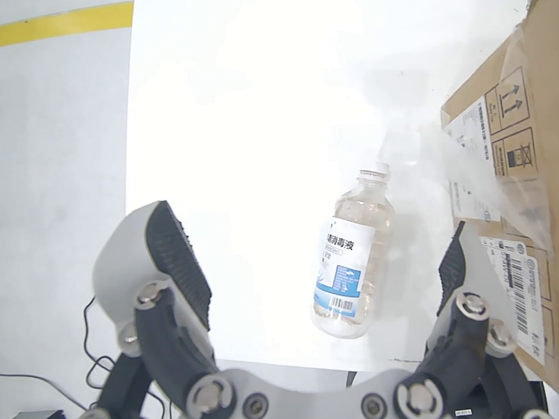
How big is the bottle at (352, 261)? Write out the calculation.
True size ~ 17.5 cm
Edge pixels: (336, 336), (373, 165)
Size in pixels = sqrt((373 - 336)**2 + (336 - 165)**2) = 175 px
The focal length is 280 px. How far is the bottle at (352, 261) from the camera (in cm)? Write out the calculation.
Depth = focal length * true size / size in pixels = 280 * 17.5 / 175 = 28.0 cm
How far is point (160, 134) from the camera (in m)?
0.356
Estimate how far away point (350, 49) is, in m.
0.331
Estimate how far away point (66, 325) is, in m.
1.029
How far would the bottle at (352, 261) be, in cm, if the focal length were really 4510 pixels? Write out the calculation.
Depth = focal length * true size / size in pixels = 4510 * 17.5 / 175 = 451.0 cm
